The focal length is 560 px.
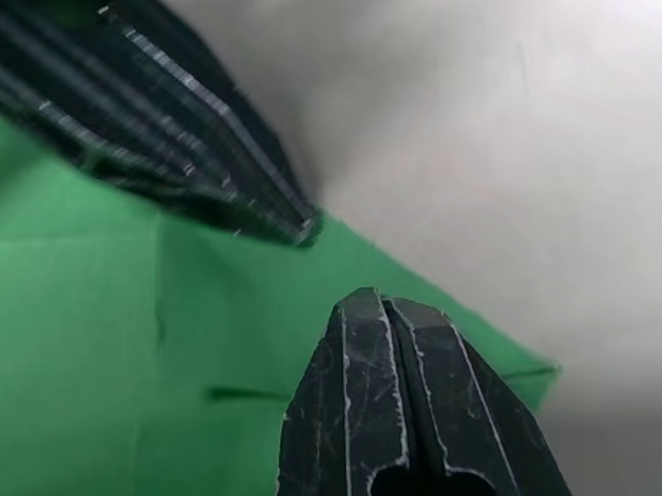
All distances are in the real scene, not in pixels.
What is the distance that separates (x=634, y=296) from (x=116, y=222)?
0.113 m

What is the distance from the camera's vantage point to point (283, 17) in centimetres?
15.9

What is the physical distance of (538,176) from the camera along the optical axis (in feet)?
0.437

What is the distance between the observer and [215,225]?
4.39 inches

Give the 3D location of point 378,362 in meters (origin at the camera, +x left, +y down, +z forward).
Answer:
(-0.006, 0.014, 0.070)

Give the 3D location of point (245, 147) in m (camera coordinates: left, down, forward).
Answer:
(0.016, -0.019, 0.104)

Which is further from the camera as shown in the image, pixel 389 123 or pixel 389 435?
pixel 389 123

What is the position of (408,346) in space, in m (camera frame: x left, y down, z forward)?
(-0.010, 0.013, 0.073)

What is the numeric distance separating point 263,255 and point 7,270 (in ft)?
0.176

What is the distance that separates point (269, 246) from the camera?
0.392 ft

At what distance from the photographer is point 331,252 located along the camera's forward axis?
12.3cm

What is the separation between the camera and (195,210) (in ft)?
0.353

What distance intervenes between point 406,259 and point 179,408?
55 mm

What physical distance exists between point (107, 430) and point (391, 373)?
58 millimetres

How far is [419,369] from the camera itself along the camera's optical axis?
6.9cm

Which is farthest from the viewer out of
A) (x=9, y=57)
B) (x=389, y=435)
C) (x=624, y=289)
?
(x=624, y=289)

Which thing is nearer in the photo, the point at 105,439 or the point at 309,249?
the point at 105,439

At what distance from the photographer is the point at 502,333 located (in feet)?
0.373

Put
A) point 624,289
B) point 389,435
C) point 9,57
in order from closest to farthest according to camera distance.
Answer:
point 389,435 → point 9,57 → point 624,289

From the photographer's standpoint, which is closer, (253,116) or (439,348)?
(439,348)

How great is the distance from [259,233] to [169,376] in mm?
32

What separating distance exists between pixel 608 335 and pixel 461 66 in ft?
0.262

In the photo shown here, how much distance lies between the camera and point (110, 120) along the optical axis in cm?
9.6
